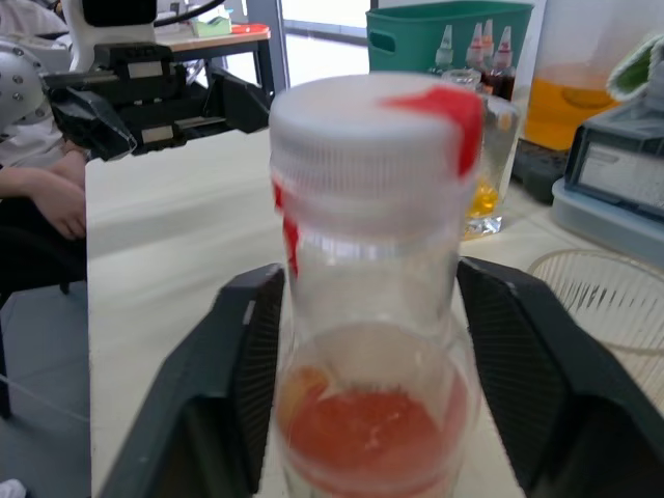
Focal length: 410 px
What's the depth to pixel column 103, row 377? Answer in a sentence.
I'd estimate 251 millimetres.
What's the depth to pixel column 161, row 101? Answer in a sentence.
I'd estimate 241 millimetres.
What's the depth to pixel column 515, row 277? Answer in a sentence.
I'd estimate 78 millimetres.
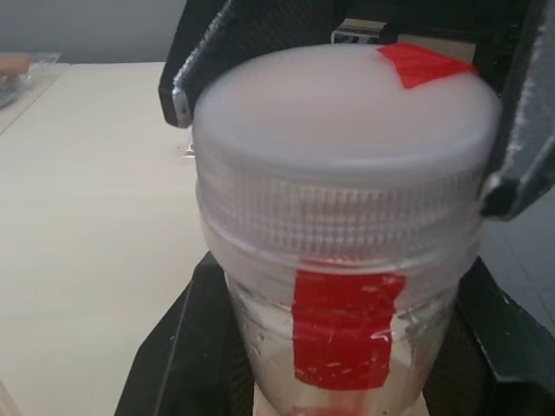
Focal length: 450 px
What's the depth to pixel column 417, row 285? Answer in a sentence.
I'd estimate 53 millimetres.
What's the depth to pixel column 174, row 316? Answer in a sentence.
I'd estimate 65 millimetres.
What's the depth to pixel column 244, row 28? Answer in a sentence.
I'd estimate 64 millimetres.
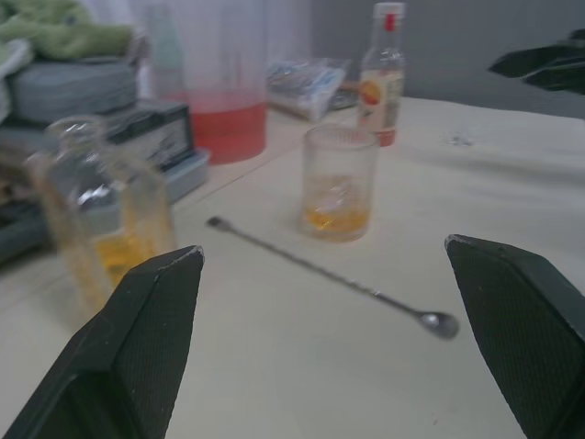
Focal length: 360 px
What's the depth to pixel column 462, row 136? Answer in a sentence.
I'd estimate 592 millimetres.
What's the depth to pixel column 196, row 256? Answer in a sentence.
I'd estimate 96 millimetres.
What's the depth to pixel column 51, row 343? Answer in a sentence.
I'd estimate 241 millimetres.
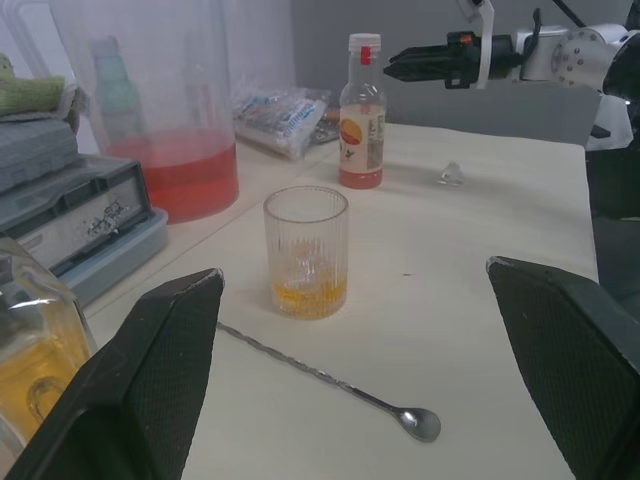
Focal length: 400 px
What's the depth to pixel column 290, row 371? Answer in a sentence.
I'd estimate 284 millimetres.
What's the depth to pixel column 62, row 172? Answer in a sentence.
I'd estimate 377 millimetres.
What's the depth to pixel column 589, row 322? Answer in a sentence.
I'd estimate 65 millimetres.
